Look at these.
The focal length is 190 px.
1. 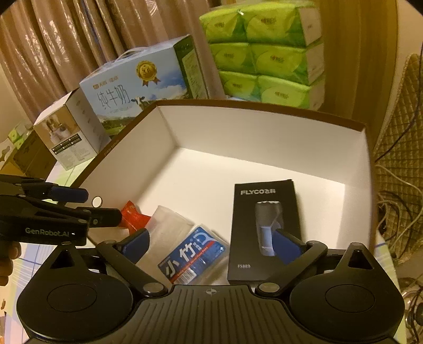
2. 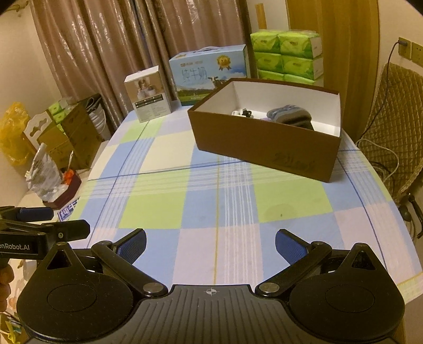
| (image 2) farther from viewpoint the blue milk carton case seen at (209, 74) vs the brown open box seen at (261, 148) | the blue milk carton case |
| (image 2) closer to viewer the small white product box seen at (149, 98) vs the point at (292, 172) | the point at (292, 172) |
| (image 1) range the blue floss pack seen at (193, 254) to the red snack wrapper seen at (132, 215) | 5 in |
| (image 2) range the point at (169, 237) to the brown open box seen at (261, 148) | 10 in |
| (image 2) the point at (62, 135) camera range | 38 in |
